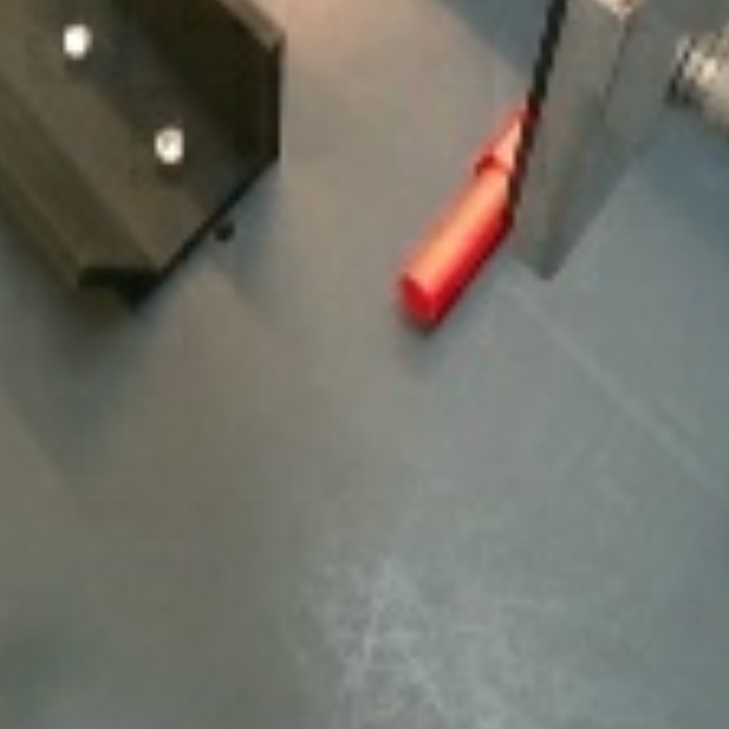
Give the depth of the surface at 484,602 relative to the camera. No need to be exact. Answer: 309 millimetres
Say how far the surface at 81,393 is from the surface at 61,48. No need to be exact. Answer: 104 millimetres
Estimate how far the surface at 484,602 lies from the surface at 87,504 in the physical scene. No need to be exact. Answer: 120 millimetres
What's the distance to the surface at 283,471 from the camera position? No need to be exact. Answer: 316 millimetres
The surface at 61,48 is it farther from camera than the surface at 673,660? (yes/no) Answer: Yes
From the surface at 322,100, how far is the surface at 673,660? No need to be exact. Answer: 179 millimetres
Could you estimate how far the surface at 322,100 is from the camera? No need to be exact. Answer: 367 millimetres
